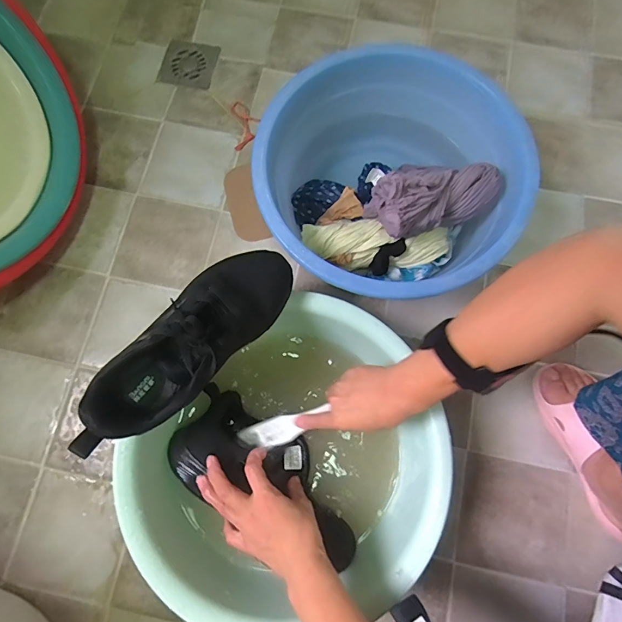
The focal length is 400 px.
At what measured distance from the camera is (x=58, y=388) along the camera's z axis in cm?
62.6

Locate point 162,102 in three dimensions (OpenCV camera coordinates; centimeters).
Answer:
(-27.9, -39.1, 75.1)

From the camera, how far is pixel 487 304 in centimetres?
33.0

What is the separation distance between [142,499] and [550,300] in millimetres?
476

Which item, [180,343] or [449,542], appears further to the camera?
[449,542]

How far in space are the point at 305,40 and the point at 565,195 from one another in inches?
21.68

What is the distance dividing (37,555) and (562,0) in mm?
1344

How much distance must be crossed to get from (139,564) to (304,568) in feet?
0.62

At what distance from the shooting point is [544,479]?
585 mm

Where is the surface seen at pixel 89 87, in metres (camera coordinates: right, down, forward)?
(-0.421, -0.425, 0.763)

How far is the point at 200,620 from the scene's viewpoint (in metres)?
0.44

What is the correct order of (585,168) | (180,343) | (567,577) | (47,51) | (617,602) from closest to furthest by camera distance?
1. (617,602)
2. (180,343)
3. (567,577)
4. (47,51)
5. (585,168)

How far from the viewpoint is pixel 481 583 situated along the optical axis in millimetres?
551

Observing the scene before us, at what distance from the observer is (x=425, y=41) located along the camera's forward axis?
0.77 m

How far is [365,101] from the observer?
2.002 ft

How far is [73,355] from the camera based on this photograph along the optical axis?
640 mm

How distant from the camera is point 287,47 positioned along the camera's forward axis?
763 millimetres

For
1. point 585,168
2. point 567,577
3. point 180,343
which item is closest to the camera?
point 180,343

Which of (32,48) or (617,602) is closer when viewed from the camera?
(617,602)

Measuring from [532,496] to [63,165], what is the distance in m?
0.86

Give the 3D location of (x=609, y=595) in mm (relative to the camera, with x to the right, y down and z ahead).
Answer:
(209, 200, 281)

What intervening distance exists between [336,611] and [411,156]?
0.63m

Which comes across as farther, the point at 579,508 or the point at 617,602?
the point at 579,508
